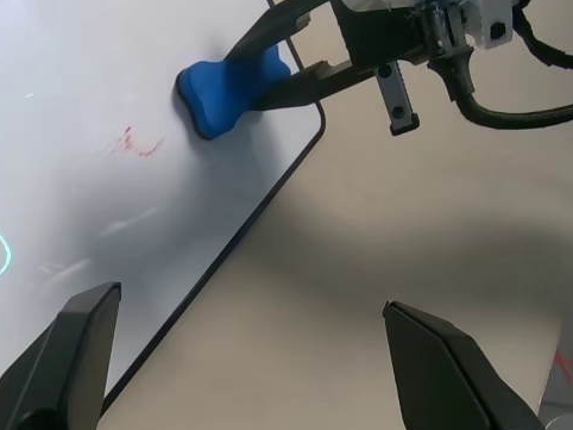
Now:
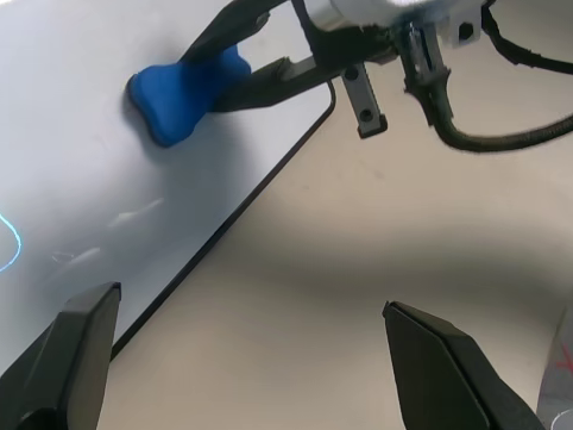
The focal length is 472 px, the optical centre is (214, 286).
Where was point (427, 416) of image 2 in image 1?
on the gripper
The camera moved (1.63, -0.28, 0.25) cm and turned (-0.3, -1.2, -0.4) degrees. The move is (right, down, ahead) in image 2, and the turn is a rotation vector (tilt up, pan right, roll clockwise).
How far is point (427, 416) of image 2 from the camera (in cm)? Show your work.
Match in image 1: it moves with the camera, so can't triangulate
Estimated depth ≈ 10.0 cm
